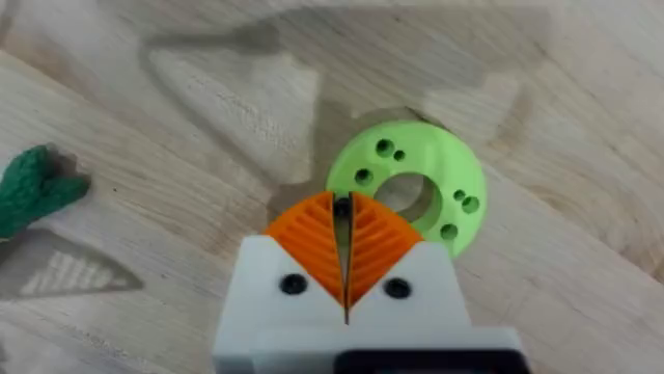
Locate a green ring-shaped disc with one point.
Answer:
(416, 182)

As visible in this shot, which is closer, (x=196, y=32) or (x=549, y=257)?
(x=196, y=32)

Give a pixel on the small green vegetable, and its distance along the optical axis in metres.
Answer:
(37, 186), 0.190 metres

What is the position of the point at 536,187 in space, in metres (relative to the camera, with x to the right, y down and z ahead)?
(0.121, 0.004, 0.229)

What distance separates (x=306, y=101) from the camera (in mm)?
207

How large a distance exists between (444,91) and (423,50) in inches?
1.00

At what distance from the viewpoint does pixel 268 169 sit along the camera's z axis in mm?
217

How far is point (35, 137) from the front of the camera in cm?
20.5

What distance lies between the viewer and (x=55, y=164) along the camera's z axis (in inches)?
8.26

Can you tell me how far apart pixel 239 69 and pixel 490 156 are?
0.491ft

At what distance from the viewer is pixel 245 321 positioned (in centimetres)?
12.6

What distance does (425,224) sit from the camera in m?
0.215

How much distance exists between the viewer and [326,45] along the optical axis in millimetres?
199

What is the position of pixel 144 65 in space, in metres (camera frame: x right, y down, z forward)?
(-0.100, -0.060, 0.198)

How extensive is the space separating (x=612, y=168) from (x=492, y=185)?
2.90 inches

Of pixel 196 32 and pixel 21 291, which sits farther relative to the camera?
pixel 21 291

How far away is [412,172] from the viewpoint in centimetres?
22.0

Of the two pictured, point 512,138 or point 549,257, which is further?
point 549,257

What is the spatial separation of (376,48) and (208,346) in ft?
0.704
